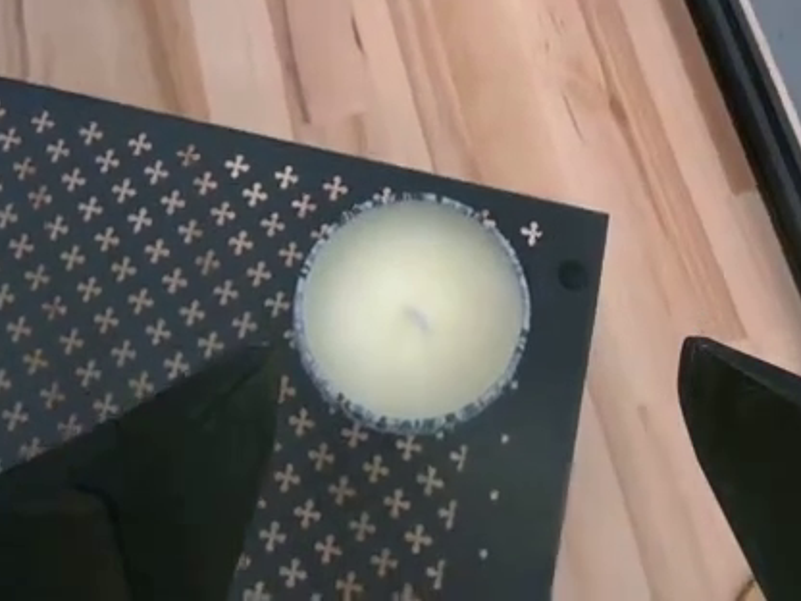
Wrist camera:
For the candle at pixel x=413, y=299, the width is 58 millimeters.
